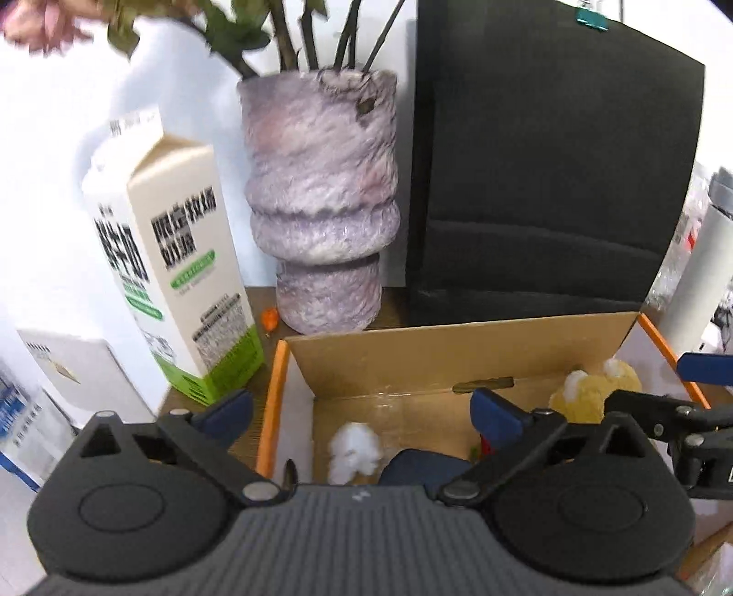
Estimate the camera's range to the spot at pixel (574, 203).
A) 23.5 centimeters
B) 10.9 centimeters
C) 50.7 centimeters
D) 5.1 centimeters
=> A)
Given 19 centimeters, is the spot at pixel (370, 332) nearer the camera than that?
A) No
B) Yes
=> A)
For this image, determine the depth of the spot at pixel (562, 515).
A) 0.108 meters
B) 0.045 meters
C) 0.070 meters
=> B)
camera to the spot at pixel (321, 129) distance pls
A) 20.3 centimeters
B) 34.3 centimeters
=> A)
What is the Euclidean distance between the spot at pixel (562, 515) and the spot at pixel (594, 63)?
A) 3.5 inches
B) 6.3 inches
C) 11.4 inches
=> C)
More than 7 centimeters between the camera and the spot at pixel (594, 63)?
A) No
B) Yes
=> B)
